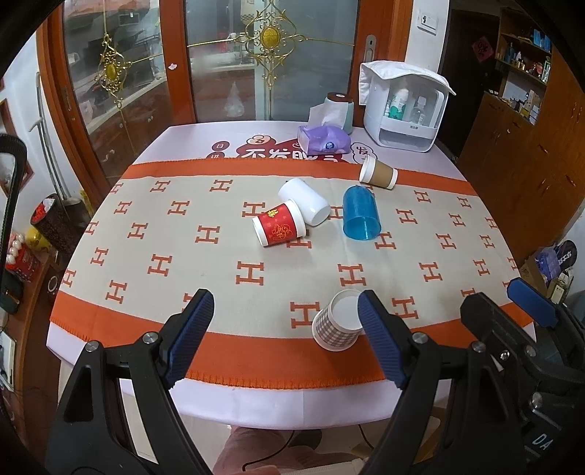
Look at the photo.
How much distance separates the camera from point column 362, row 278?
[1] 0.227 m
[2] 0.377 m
2
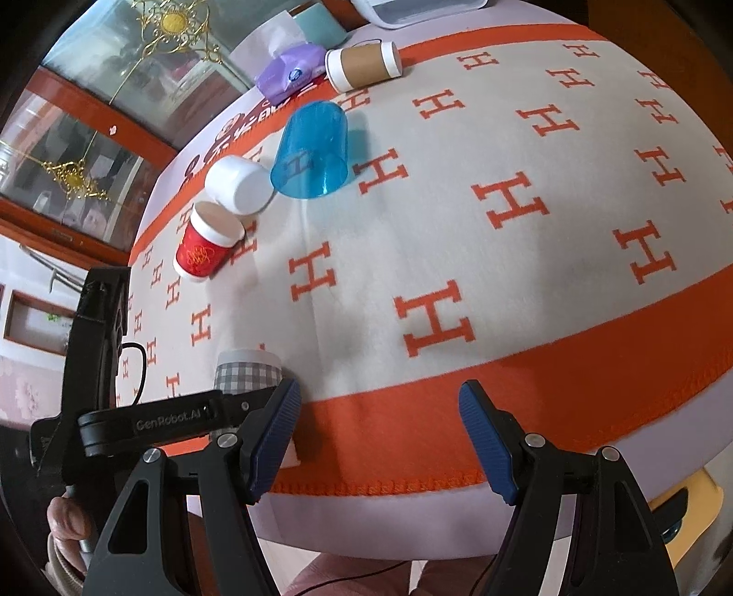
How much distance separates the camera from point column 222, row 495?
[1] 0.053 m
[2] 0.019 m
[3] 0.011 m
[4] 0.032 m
1
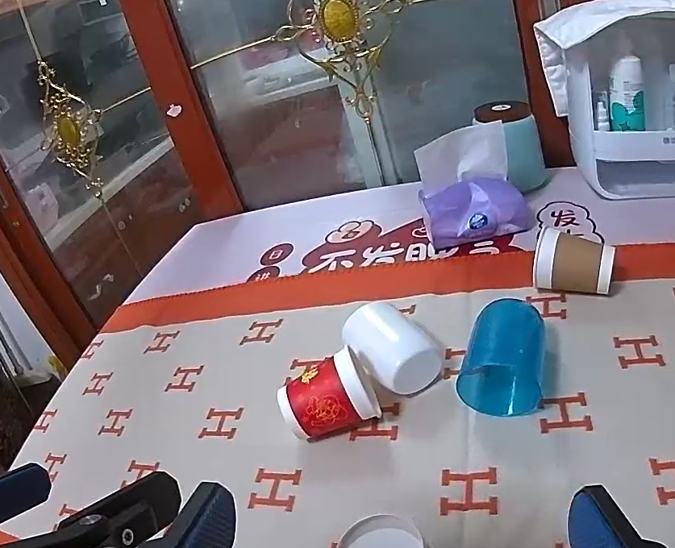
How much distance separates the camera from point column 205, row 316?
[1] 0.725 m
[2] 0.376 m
1
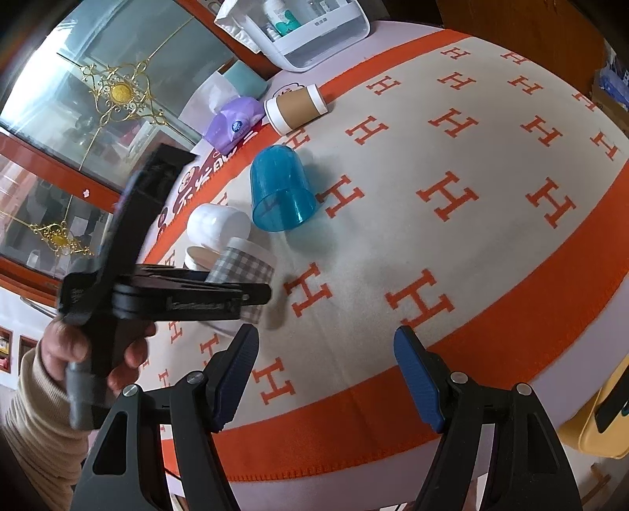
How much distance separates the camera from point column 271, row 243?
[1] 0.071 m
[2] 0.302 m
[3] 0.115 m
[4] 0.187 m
2
